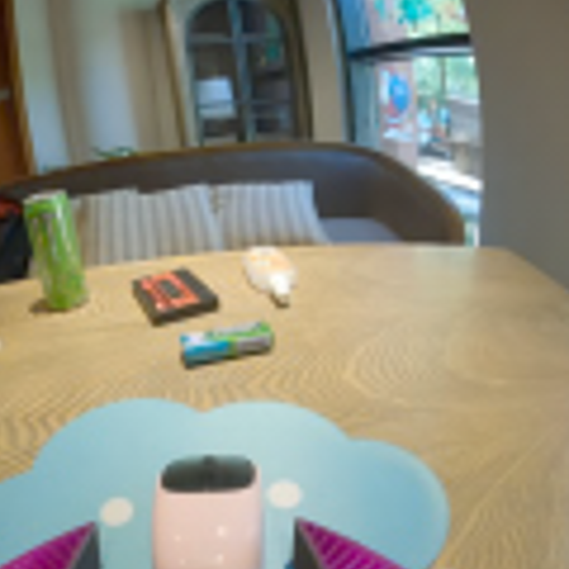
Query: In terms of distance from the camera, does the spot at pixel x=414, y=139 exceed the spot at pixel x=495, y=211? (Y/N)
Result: Y.
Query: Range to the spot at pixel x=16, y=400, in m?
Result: 0.30 m.
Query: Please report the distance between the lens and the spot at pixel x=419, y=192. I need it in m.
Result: 1.30 m.
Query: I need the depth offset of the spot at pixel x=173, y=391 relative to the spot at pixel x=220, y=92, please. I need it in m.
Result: -2.03 m.
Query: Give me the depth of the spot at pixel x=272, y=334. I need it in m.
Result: 0.38 m.
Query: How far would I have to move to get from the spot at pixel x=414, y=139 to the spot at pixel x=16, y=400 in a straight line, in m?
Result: 2.06 m.
